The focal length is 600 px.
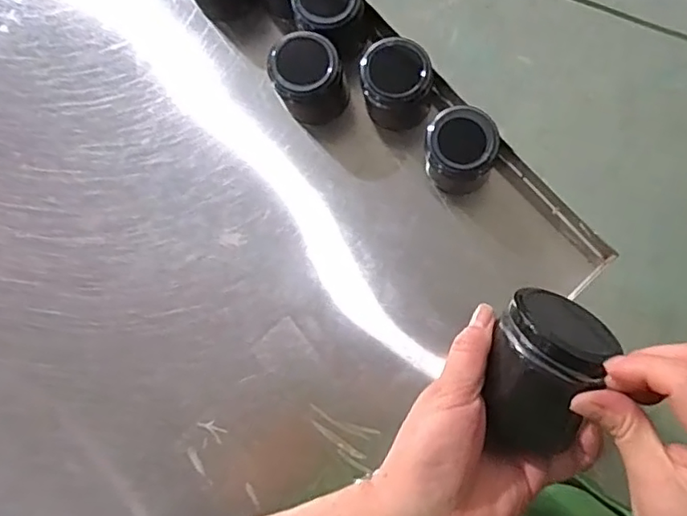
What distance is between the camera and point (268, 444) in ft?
1.852

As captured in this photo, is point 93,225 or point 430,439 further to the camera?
point 93,225

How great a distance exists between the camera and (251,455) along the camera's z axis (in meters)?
0.565

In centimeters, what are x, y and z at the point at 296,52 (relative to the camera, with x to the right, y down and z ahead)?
(-4.0, -19.2, 55.6)

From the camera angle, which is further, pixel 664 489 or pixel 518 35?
pixel 518 35

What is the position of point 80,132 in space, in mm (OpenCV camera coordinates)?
(-255, -129, 642)

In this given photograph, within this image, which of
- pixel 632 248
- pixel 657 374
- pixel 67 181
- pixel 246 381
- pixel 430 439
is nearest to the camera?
pixel 657 374

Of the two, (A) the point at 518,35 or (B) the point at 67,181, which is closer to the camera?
(B) the point at 67,181

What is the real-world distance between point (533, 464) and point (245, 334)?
1.078ft

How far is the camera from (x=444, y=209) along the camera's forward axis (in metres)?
0.577

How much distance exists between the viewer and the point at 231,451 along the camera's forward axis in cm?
57.2

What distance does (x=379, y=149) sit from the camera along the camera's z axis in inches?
23.30

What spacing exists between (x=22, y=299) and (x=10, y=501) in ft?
0.580

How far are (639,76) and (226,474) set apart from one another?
1.167 meters

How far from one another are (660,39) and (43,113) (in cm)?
119.5

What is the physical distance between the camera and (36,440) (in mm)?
592

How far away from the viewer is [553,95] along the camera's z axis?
4.250ft

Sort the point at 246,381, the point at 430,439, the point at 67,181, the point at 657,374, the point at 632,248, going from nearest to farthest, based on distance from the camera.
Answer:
the point at 657,374, the point at 430,439, the point at 246,381, the point at 67,181, the point at 632,248

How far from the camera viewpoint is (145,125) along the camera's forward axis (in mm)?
638

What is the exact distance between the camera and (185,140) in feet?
2.050

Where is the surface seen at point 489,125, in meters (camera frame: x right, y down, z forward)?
(0.133, -0.119, 0.513)

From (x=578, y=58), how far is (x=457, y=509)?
1239mm

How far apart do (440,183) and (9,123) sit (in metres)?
0.435
